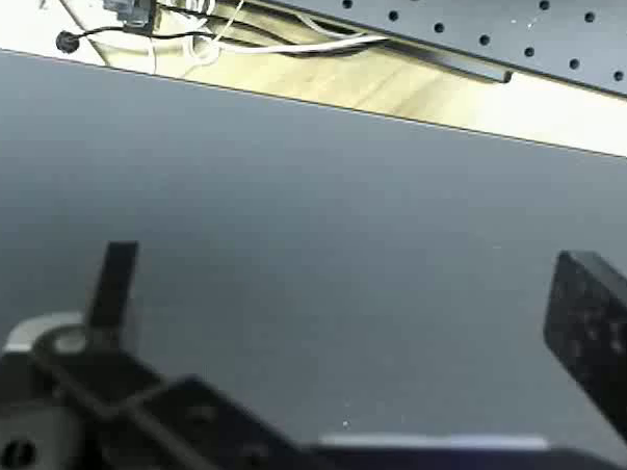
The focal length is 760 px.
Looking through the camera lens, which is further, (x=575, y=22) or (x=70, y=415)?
(x=575, y=22)

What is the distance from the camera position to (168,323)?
20.40 inches

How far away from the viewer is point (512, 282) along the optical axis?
549 mm

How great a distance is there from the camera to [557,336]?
0.168 meters

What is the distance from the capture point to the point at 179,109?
0.491m

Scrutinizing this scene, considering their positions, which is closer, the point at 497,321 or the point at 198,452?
the point at 198,452

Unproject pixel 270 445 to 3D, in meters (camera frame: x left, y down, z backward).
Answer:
(0.005, 0.024, -0.089)

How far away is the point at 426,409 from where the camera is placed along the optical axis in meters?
0.559

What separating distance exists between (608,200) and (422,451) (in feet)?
1.597

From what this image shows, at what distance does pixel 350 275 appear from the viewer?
0.531 metres

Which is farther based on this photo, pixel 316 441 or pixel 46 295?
pixel 316 441

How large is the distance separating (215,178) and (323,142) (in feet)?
0.248

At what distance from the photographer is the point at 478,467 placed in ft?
0.322

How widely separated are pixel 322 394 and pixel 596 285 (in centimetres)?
40.9

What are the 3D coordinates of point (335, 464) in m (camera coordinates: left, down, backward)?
(-0.002, 0.027, -0.093)

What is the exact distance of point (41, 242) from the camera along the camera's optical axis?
0.493 m

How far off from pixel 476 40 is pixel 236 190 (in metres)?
0.185

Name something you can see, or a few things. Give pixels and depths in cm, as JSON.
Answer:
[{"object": "bench", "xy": [264, 173], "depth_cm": 50.8}]
